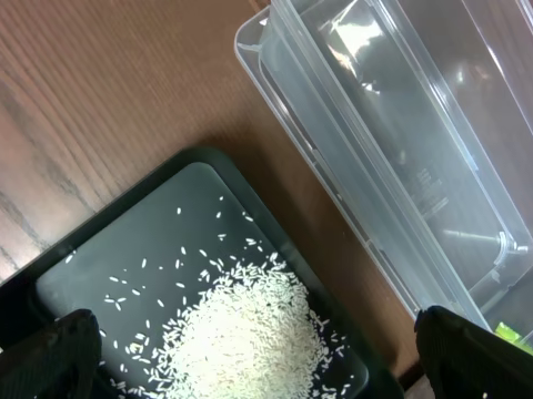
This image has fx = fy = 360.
the black tray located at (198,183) along-axis offset from fingertips - 19.0 centimeters
the black tray offset left or right of the gripper - 4.5 centimeters to the left
